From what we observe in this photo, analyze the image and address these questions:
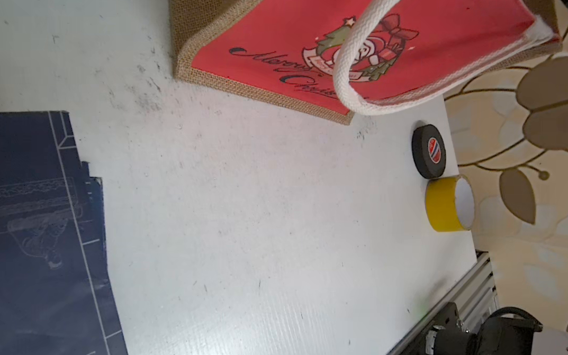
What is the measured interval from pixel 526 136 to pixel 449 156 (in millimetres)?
147

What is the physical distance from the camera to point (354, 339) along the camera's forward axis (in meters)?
0.431

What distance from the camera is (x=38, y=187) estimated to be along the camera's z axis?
17.6 cm

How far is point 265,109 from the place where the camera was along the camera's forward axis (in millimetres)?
394

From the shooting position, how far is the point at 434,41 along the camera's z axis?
0.307 m

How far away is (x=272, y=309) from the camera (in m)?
0.357

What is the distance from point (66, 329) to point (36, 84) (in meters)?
0.169

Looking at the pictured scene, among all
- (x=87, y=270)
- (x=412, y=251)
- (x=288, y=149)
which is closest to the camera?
(x=87, y=270)

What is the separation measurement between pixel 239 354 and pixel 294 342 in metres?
0.071

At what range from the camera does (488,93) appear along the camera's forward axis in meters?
0.719

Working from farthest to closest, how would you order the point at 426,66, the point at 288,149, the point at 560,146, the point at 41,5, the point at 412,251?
the point at 560,146 → the point at 412,251 → the point at 288,149 → the point at 426,66 → the point at 41,5

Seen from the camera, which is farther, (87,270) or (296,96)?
(296,96)

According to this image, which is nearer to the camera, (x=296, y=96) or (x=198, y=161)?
(x=198, y=161)

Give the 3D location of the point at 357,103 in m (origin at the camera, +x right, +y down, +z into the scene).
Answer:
(0.059, -0.054, 0.288)

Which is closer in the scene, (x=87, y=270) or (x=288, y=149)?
(x=87, y=270)

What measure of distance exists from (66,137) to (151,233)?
117 millimetres

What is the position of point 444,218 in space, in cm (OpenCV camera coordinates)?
(26.7, 6.6, 58.4)

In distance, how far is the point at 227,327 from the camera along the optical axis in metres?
0.320

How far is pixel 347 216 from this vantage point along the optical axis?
0.461 m

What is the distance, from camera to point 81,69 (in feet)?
0.903

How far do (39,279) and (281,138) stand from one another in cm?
27.5

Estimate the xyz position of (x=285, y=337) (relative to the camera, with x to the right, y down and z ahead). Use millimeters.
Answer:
(1, 158, 361)

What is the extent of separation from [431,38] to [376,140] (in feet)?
0.768
